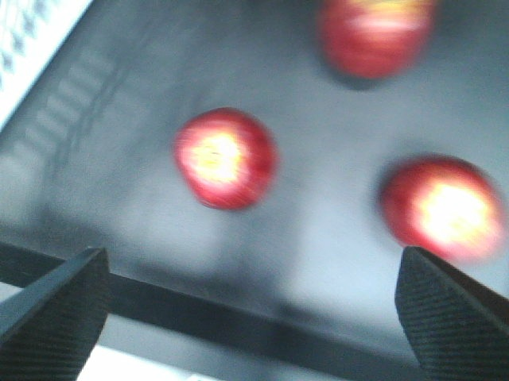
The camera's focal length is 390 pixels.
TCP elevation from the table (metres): 0.194
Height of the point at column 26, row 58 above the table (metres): 0.030
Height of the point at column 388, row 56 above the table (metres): 0.045
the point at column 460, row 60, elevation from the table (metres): 0.000
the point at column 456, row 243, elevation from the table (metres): 0.065
